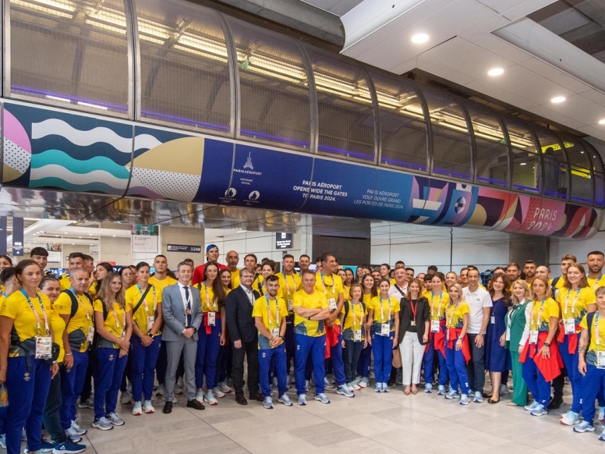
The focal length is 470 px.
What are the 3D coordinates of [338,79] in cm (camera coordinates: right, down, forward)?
(58, -230, 790)

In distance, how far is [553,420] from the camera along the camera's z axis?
584cm

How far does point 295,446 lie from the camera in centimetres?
470

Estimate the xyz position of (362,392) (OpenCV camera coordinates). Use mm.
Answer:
(957, 2692, 7199)

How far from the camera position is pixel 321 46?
31.7 ft

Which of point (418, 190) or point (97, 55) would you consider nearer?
point (97, 55)

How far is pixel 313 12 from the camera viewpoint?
8.65m

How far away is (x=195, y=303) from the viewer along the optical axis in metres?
6.22

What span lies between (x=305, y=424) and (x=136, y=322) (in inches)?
100.0

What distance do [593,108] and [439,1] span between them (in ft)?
16.4

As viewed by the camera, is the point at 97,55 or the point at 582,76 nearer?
the point at 97,55

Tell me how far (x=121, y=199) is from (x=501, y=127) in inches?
307

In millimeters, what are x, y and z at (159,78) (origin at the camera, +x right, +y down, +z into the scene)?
(-1777, -1784, 6076)

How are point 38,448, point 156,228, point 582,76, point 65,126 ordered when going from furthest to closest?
point 156,228, point 582,76, point 65,126, point 38,448

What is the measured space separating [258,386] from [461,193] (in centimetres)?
512

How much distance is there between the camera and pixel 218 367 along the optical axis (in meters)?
7.10

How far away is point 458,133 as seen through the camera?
9166mm

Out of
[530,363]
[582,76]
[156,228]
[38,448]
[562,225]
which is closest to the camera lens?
[38,448]

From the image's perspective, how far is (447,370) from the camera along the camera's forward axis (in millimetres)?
7181

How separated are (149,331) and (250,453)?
2.32 m

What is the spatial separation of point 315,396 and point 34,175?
4.72 metres

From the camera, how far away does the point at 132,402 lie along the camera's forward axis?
6.13m
